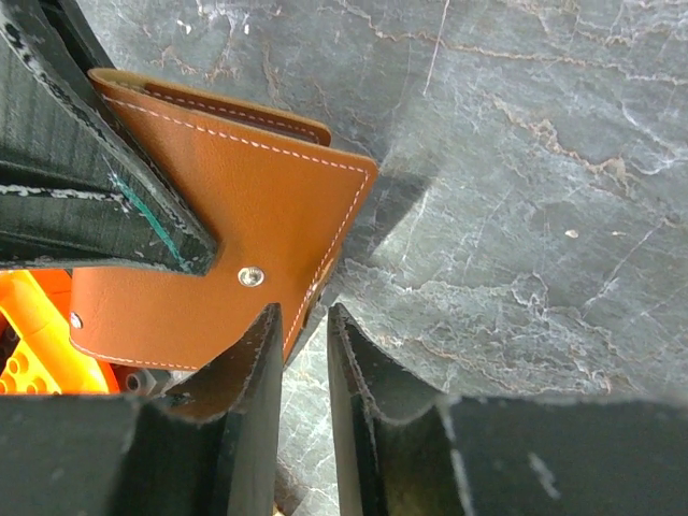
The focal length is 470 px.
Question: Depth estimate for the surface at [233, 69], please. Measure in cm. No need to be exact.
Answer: 19 cm.

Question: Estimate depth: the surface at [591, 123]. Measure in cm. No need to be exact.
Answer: 15 cm.

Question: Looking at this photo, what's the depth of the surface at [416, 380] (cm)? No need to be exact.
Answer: 9 cm.

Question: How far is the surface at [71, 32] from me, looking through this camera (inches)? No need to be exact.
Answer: 4 in.

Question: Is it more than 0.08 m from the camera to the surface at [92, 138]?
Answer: Yep.

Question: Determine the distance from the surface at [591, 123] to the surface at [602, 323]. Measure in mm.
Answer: 62 mm.

